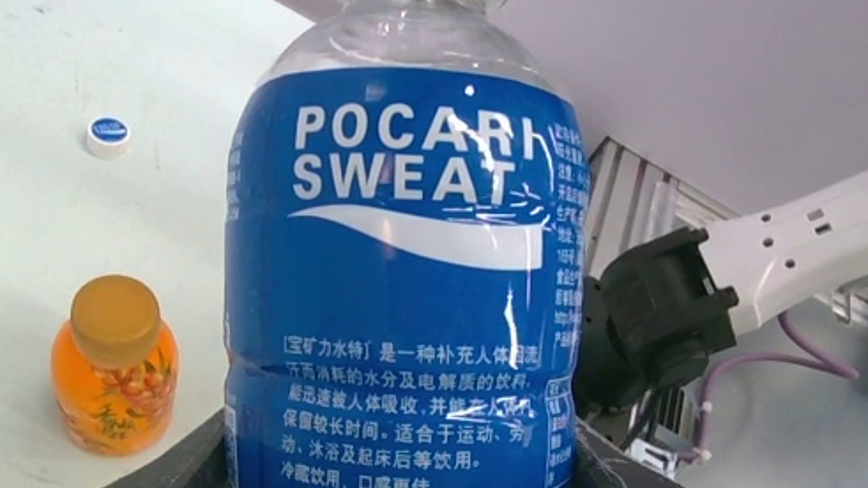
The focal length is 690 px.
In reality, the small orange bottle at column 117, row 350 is 6.0 centimetres wide.
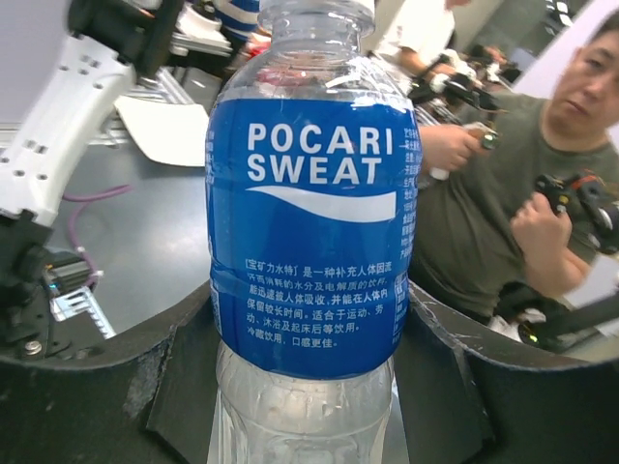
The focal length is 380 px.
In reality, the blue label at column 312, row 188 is 5.9 centimetres wide.
